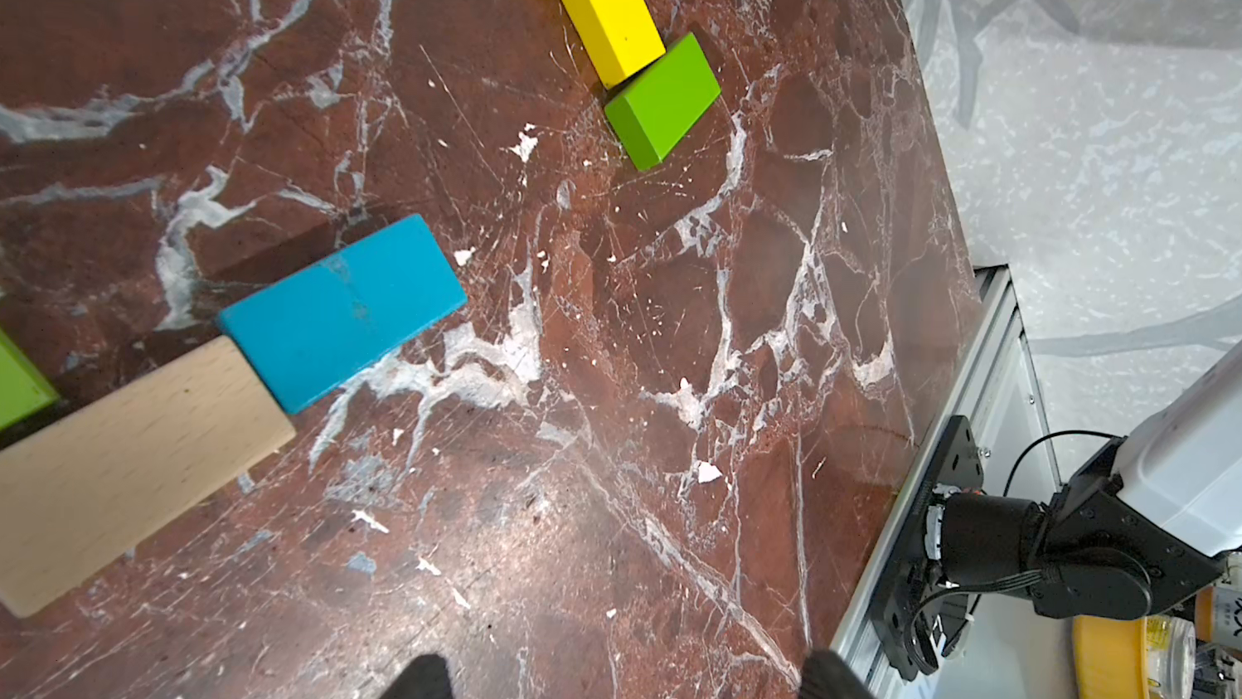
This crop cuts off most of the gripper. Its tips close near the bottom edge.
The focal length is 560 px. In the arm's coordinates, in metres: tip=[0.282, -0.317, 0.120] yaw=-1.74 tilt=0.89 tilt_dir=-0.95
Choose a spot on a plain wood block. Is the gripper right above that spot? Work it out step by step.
Plain wood block: pixel (41, 514)
Where the gripper would land: (402, 569)
Gap right in the image ≈ -0.080 m
Gap up in the image ≈ 0.024 m
Image right, in the arm's axes = (cos(yaw), sin(yaw)) = (cos(-1.74), sin(-1.74)) = (-0.168, -0.986)
Image up, in the arm's axes = (-sin(yaw), cos(yaw)) = (0.986, -0.168)
Move = gap right × image right + gap up × image up = -0.080 × (-0.168, -0.986) + 0.024 × (0.986, -0.168) = (0.037, 0.075) m
Goal = tip + move = (0.282, -0.317) + (0.037, 0.075) = (0.319, -0.242) m
Length of the move = √(0.037² + 0.075²) = 0.084 m
Lined up (within 0.02 m)? 0.084 ≥ 0.02, so no
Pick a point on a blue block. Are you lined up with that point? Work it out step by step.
Blue block: pixel (327, 320)
Where the gripper would land: (402, 569)
Gap right in the image ≈ -0.029 m
Gap up in the image ≈ 0.068 m
Image right, in the arm's axes = (cos(yaw), sin(yaw)) = (cos(-1.74), sin(-1.74)) = (-0.168, -0.986)
Image up, in the arm's axes = (-sin(yaw), cos(yaw)) = (0.986, -0.168)
Move = gap right × image right + gap up × image up = -0.029 × (-0.168, -0.986) + 0.068 × (0.986, -0.168) = (0.072, 0.017) m
Goal = tip + move = (0.282, -0.317) + (0.072, 0.017) = (0.354, -0.300) m
Length of the move = √(0.072² + 0.017²) = 0.074 m
Lined up (within 0.02 m)? 0.074 ≥ 0.02, so no
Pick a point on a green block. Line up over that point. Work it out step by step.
Green block: pixel (665, 99)
Where the gripper would land: (402, 569)
Gap right in the image ≈ 0.098 m
Gap up in the image ≈ 0.175 m
Image right, in the arm's axes = (cos(yaw), sin(yaw)) = (cos(-1.74), sin(-1.74)) = (-0.168, -0.986)
Image up, in the arm's axes = (-sin(yaw), cos(yaw)) = (0.986, -0.168)
Move = gap right × image right + gap up × image up = 0.098 × (-0.168, -0.986) + 0.175 × (0.986, -0.168) = (0.156, -0.126) m
Goal = tip + move = (0.282, -0.317) + (0.156, -0.126) = (0.438, -0.443) m
Length of the move = √(0.156² + (-0.126)²) = 0.201 m
Lined up already (within 0.02 m)? 0.201 ≥ 0.02, so no
